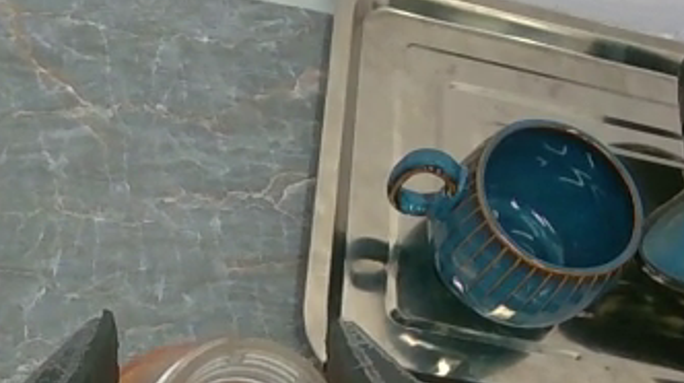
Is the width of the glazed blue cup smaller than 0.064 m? No.
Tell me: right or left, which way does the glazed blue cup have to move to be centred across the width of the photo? Left.
